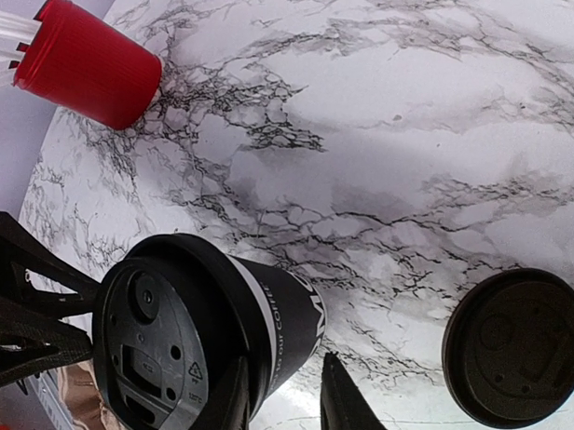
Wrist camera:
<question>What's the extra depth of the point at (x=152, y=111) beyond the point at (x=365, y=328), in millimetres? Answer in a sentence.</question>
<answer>The camera's distance to the point at (x=152, y=111) is greater than its distance to the point at (x=365, y=328) by 133 mm.</answer>
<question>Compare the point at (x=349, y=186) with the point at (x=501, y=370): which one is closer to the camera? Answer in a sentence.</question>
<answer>Comparing how far the point at (x=349, y=186) and the point at (x=501, y=370) are from the camera, the nearer is the point at (x=501, y=370).</answer>
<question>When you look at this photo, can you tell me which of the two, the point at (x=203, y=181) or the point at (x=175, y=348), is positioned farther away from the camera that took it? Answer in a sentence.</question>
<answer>Of the point at (x=203, y=181) and the point at (x=175, y=348), the one farther from the camera is the point at (x=203, y=181).</answer>
